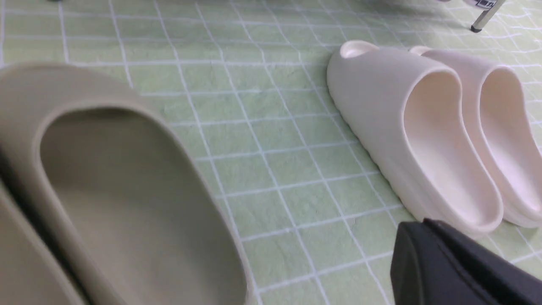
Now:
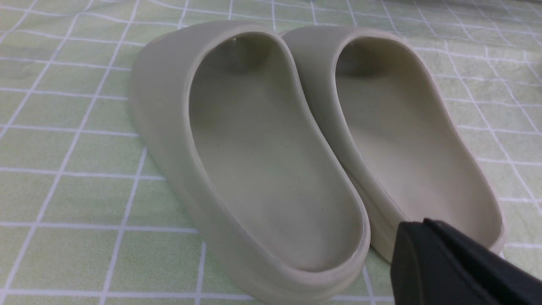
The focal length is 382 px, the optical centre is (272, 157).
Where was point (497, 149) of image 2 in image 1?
[266, 176]
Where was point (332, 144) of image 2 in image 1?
[54, 246]
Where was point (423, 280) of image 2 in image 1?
on the gripper
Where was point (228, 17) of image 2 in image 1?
out of view
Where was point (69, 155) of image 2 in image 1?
out of view
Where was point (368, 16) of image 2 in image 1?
[136, 16]
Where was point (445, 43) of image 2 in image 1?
[222, 49]
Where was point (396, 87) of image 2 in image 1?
[147, 137]
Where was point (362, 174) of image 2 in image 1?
[91, 282]
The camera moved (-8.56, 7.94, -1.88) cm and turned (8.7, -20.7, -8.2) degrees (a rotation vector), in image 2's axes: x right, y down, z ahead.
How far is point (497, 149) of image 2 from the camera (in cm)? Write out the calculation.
In image 1: (266, 176)
Lens distortion: small
With the camera's turn undone = (266, 176) rotated by (-8.7, 20.7, 8.2) degrees = (403, 248)
Parallax in y = 248 - 149 = 99 px
Pixels from centre = 248 - 157 = 91 px
Depth = (focal length × move down - pixels from centre × move ahead) / parallax = (382 × 7.94 - 91 × (-1.88)) / 99 = (3033.08 - (-171.08)) / 99 = 3204.16 / 99 = 32.4 cm
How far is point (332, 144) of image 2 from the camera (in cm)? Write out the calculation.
In image 1: (54, 246)
Lens distortion: small
With the camera's turn undone = (54, 246) rotated by (-8.7, 20.7, 8.2) degrees = (193, 274)
Parallax in x = 193 - 332 = -139 px
Pixels from centre = 193 - 272 = -79 px
Depth = (focal length × move right - pixels from centre × move ahead) / parallax = (382 × (-8.56) - (-79) × (-1.88)) / (-139) = (-3269.92 - 148.52) / (-139) = -3418.44 / (-139) = 24.6 cm
